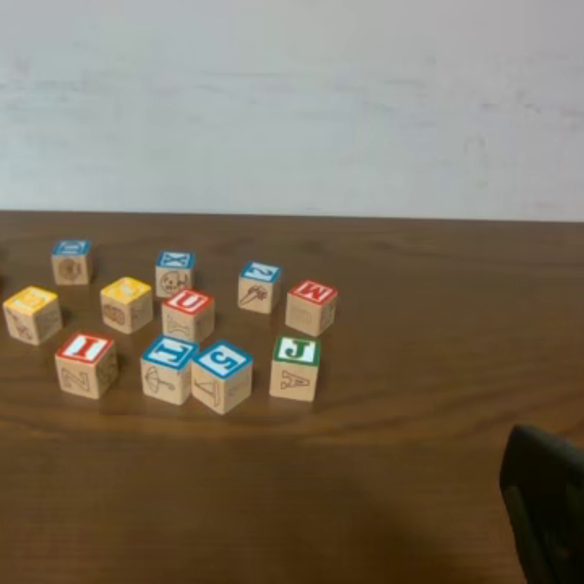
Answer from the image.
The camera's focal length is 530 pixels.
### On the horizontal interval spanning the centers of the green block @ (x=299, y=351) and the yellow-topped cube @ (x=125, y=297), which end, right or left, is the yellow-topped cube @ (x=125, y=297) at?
Left.

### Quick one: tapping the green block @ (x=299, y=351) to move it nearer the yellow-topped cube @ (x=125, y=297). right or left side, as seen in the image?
Right.

